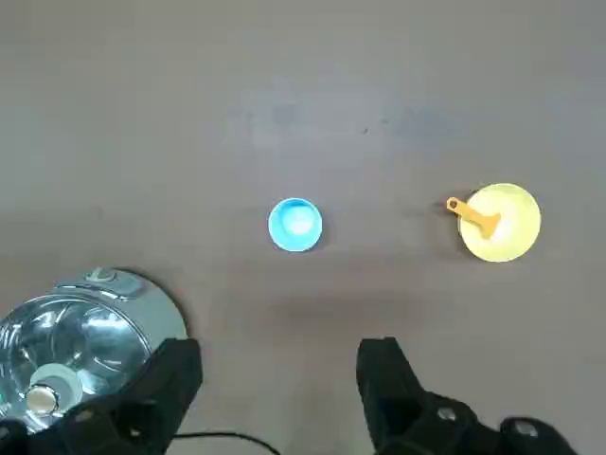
(1) How far off is the spot at (x=151, y=173) from whoever took this picture? Measure in inches.
Solution: 23.6 in from the camera.
(2) Estimate the distance from the camera to the steel pot @ (x=76, y=321). Measure in inches.
Solution: It's 21.3 in away.
(3) Tell me the distance from the camera to the blue IKEA cup @ (x=294, y=224). Measure in inches.
Solution: About 23.3 in from the camera.
(4) From the camera, how far is the orange spatula @ (x=471, y=214)? Measure in inches.
Solution: About 21.8 in from the camera.
(5) What is the distance between the blue IKEA cup @ (x=294, y=224) and the small yellow bowl @ (x=515, y=228), measured point to point? Measure in inches.
Solution: ~13.8 in
(6) Work out how far the small yellow bowl @ (x=515, y=228) is from the camera's viewpoint. Measure in inches.
Solution: The camera is 22.8 in from the small yellow bowl @ (x=515, y=228).
(7) Depth estimate for the spot at (x=507, y=142), please. Measure in inches.
Solution: Roughly 22.5 in from the viewpoint.
